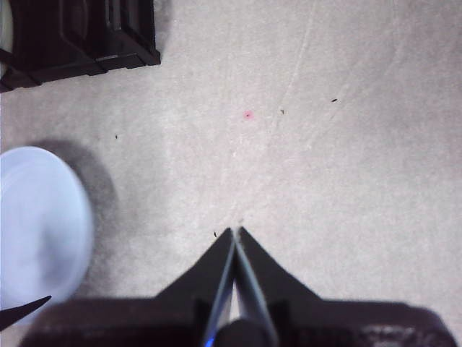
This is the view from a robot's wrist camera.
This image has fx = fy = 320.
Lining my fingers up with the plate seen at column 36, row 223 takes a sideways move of 24 cm left.
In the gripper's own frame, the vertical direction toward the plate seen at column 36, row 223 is down.
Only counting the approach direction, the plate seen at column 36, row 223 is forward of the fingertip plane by 24 cm.
